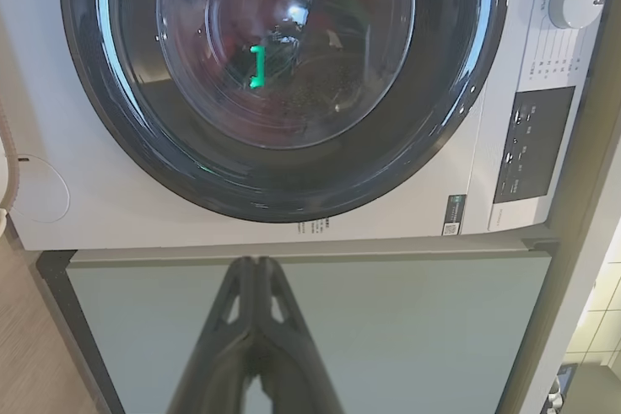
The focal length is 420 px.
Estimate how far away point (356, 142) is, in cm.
54.9
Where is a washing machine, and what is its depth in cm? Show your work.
Position in the image: (300, 83)
Edges: (23, 88), (581, 88)
Apparent size = 581 - 23 = 558 px
Real size ≈ 71.2 cm
Depth = focal length * real size / apparent size = 420 * 71.2 / 558 = 53.6 cm
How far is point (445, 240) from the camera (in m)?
0.633
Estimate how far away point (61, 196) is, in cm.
62.5
